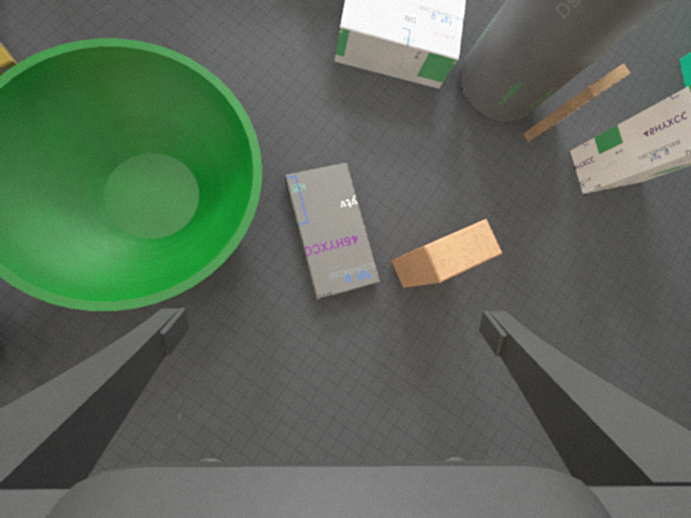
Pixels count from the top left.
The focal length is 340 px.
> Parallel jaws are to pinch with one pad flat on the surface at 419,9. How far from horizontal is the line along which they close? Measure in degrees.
90
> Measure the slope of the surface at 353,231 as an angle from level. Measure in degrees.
0
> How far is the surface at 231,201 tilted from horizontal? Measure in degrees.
49
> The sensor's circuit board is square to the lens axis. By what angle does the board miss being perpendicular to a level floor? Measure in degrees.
78
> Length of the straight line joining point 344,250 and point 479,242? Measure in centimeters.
8.2
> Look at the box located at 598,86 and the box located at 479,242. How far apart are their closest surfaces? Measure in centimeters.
11.0
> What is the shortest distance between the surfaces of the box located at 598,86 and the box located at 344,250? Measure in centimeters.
14.6
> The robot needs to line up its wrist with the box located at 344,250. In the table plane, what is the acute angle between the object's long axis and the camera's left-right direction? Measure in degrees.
75
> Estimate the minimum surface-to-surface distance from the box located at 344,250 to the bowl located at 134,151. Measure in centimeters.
3.1
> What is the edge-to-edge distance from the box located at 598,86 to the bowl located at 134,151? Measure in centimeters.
20.1
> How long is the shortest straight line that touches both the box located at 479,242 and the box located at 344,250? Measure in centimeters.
1.5
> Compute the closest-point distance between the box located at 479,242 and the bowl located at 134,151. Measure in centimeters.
8.9
